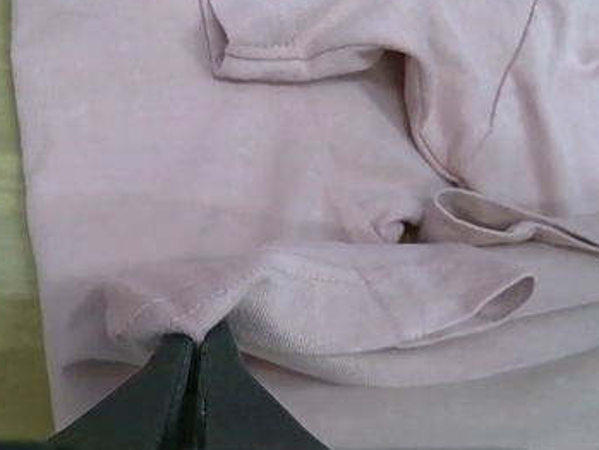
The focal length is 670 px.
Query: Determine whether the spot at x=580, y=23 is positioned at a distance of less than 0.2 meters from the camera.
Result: No
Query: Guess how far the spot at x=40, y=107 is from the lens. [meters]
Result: ~0.184 meters
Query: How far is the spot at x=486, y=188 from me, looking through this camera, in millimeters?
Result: ~250 millimeters
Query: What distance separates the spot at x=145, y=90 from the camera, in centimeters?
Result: ~19.9 centimeters
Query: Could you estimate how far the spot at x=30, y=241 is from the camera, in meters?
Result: ~0.180 meters
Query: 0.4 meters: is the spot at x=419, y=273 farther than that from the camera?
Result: No
